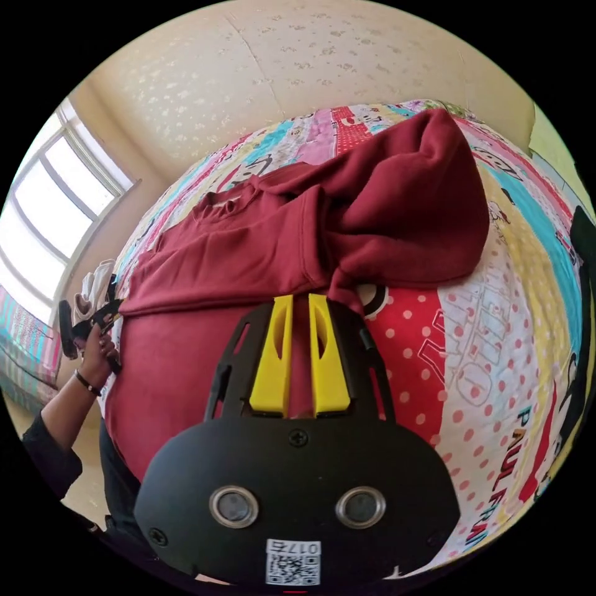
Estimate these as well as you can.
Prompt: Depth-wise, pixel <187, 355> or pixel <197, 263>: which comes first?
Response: pixel <187, 355>

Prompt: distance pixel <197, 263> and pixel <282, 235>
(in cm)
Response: about 13.9 cm

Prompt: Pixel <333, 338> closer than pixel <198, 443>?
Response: nope

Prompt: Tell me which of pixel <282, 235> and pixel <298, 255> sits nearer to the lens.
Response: pixel <298, 255>

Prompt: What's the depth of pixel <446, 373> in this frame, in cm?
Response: about 8.9 cm

